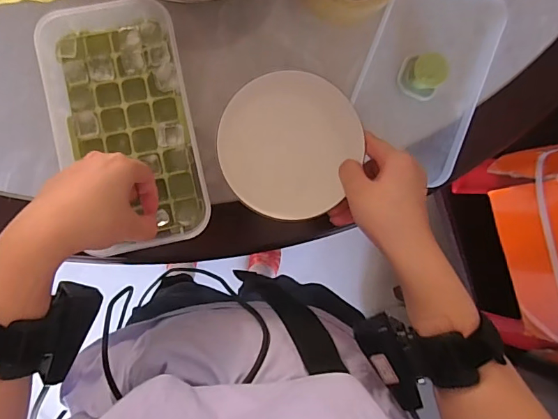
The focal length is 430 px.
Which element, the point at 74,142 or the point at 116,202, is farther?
the point at 74,142

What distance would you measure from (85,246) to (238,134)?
0.153m

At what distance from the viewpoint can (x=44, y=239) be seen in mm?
265

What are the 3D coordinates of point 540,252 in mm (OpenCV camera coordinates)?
(389, 62, 692)

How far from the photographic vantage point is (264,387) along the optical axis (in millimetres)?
297

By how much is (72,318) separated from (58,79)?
20.9 cm

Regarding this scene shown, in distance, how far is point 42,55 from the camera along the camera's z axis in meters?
0.352

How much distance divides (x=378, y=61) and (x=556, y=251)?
0.424m

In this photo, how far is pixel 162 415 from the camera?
0.262 m

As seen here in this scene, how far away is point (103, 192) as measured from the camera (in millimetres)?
296

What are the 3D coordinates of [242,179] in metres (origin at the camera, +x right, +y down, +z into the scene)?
(-0.032, -0.026, 0.374)

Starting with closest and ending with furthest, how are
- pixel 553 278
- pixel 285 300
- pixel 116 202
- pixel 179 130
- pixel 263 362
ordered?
1. pixel 116 202
2. pixel 263 362
3. pixel 179 130
4. pixel 285 300
5. pixel 553 278

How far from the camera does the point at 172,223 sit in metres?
0.397

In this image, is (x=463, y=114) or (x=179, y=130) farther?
(x=463, y=114)

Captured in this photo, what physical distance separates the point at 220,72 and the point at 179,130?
83mm

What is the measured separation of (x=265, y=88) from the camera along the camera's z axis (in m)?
0.367

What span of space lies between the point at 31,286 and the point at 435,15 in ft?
1.480

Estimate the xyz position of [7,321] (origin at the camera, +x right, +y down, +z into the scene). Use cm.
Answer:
(-16.7, 6.9, 26.0)

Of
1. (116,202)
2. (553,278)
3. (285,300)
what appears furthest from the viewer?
(553,278)

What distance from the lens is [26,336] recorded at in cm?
27.2

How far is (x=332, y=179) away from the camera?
0.385m

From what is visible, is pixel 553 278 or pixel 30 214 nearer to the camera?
pixel 30 214

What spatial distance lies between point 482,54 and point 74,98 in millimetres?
412
